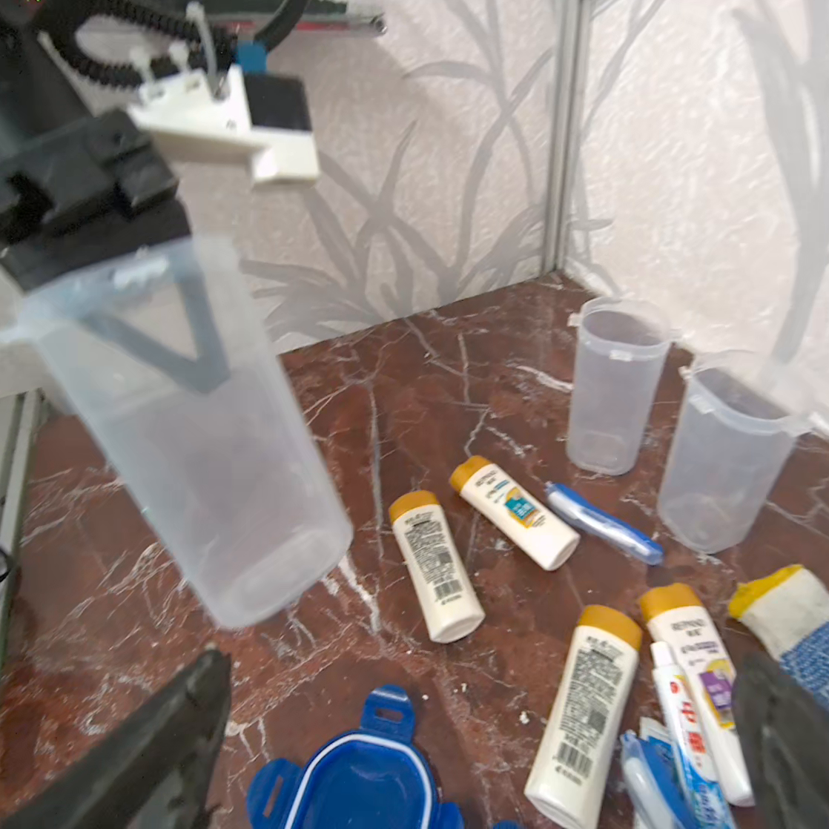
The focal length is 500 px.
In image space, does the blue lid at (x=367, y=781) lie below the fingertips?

yes

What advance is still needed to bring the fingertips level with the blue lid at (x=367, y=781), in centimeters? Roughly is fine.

10

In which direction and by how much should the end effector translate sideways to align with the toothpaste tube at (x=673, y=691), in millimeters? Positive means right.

119

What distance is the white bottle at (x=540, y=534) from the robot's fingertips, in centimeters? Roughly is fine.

31

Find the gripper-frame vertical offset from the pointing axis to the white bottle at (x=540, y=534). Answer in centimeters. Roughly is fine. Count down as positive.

19

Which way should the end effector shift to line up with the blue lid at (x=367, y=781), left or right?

left

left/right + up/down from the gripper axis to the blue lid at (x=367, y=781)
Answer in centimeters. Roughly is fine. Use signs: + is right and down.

(-7, 23)

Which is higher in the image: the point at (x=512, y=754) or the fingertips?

the fingertips

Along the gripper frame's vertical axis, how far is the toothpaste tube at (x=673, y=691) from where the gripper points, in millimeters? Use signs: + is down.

204

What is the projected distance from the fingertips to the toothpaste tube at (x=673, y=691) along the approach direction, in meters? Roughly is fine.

0.13

